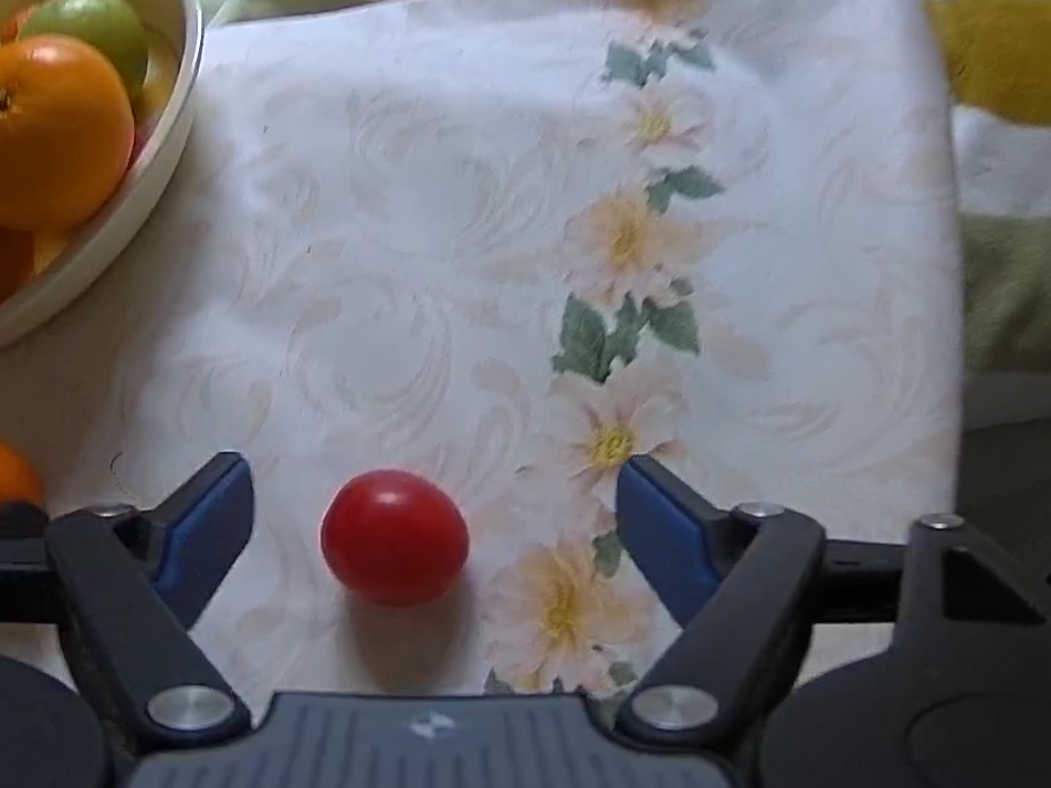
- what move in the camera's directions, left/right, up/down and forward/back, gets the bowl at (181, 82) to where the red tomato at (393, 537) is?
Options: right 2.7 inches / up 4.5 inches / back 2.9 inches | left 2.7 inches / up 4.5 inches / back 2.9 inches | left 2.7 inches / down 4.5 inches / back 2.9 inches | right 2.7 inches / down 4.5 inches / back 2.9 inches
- right 2.7 inches / down 4.5 inches / back 2.9 inches
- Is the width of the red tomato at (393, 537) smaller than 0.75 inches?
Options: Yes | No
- No
